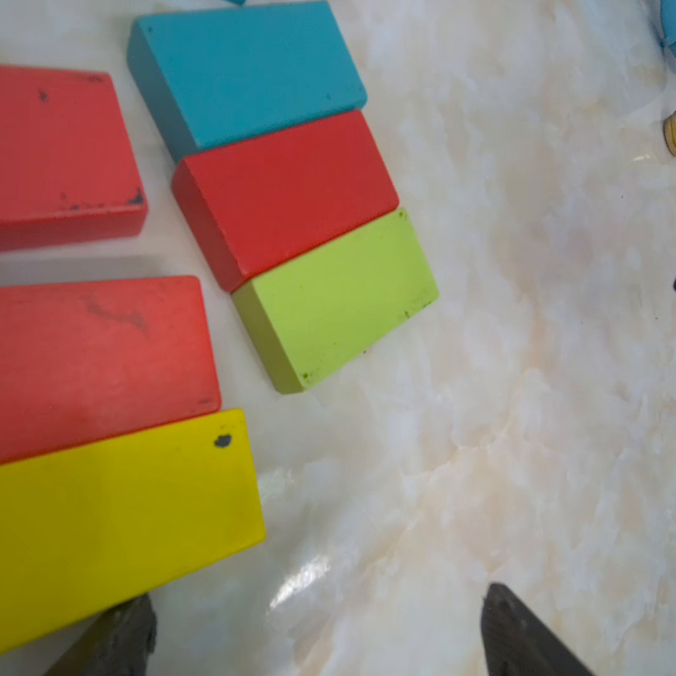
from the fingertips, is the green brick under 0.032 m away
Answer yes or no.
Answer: No.
